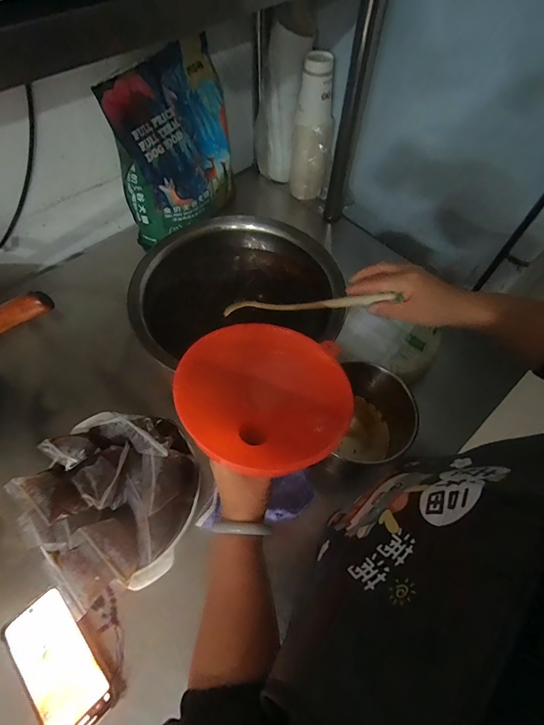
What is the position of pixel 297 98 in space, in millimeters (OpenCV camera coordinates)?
(51, -529, 710)

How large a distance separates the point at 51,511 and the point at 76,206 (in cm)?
60.5

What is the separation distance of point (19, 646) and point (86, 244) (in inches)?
28.47

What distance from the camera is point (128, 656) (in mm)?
439

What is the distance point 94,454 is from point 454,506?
45.1cm

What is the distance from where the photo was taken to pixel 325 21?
60.7cm

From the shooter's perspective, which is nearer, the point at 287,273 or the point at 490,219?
the point at 287,273

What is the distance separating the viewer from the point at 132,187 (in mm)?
665

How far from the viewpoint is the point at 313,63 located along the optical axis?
0.65 m

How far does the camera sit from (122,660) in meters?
0.44

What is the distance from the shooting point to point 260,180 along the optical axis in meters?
0.93

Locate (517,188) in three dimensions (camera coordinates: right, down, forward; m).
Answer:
(0.503, -0.358, 0.728)

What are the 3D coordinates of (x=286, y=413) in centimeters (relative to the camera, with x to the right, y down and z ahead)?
(1.6, 5.5, 38.2)

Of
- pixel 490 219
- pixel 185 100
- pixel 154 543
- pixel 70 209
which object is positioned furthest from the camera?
pixel 490 219

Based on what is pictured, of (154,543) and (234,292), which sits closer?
(154,543)

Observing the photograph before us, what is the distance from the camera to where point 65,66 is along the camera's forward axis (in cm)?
54.9

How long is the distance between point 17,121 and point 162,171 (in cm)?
23.4

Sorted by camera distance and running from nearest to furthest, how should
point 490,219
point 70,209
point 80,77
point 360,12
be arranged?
point 360,12, point 80,77, point 70,209, point 490,219

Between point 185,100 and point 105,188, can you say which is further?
point 105,188

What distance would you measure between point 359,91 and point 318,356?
1.773 feet

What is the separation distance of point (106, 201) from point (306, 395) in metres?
0.68

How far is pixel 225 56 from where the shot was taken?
75.8 centimetres

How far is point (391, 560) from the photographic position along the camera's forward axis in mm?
213
